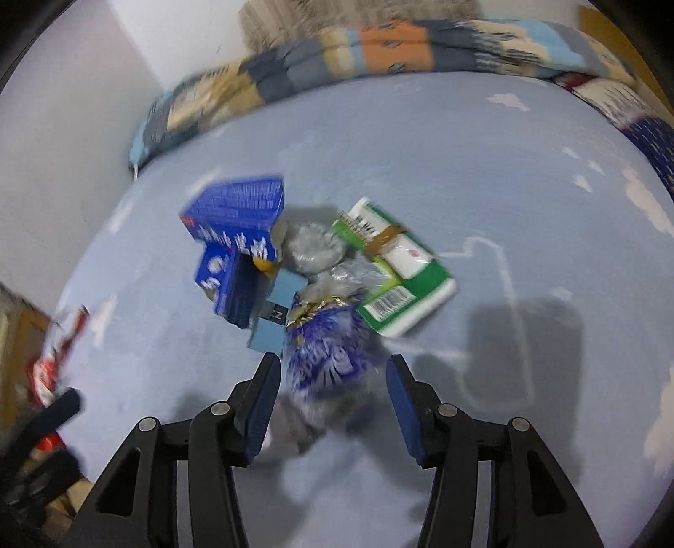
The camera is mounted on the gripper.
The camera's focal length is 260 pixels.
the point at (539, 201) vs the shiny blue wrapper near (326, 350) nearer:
the shiny blue wrapper near (326, 350)
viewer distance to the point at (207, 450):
55 mm
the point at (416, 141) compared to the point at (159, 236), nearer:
the point at (416, 141)
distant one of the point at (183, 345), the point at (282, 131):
the point at (282, 131)
